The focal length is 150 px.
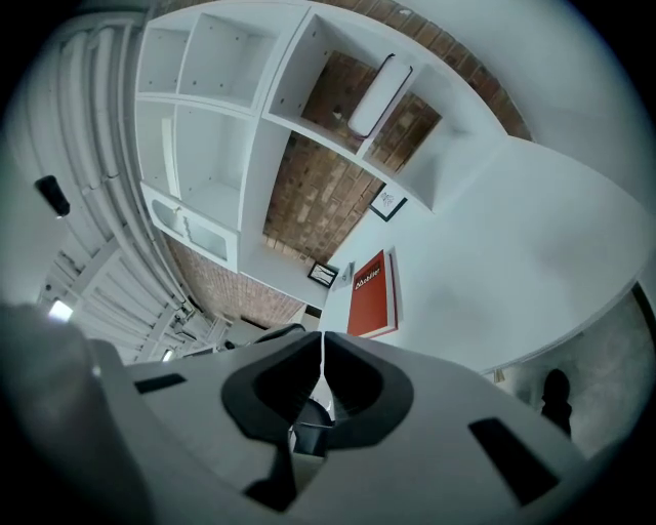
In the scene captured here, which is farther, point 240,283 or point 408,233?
point 240,283

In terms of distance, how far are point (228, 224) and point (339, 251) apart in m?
0.551

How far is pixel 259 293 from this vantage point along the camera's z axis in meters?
1.600

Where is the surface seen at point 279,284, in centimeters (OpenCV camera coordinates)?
(-25.2, 14.3, 82.4)

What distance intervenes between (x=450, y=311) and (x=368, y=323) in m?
0.203

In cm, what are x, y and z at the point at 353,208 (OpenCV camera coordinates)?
(13.5, -24.2, 72.9)

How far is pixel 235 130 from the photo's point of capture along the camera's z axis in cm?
48.6

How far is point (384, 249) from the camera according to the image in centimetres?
54.1

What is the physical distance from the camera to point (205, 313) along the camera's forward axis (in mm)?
3275

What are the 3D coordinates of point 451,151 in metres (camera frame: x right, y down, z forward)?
(0.396, -0.337, 0.348)

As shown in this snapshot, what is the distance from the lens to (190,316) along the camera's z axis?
2554 mm

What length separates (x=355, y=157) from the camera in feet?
1.041

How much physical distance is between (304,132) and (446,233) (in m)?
0.396

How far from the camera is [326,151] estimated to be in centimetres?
56.7

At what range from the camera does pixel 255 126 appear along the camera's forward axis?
292mm

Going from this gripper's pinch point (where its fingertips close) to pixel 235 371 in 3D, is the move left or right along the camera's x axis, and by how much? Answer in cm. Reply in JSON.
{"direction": "left", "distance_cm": 3.6}

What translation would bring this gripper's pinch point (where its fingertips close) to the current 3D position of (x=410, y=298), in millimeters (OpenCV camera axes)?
(204, 41, 220)

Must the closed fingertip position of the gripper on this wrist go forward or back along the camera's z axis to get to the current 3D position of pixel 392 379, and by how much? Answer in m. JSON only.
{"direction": "back", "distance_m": 0.050}

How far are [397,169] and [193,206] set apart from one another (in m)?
0.866

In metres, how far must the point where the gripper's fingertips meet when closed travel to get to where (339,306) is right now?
0.597

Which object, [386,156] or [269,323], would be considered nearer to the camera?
[386,156]

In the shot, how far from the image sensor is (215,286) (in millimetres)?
1826

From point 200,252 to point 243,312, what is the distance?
6.227 feet

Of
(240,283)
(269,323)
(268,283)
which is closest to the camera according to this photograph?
(268,283)

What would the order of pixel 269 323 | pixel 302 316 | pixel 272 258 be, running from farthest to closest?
pixel 269 323
pixel 302 316
pixel 272 258

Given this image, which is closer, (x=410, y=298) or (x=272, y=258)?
(x=410, y=298)

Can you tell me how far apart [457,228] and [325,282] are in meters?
0.736
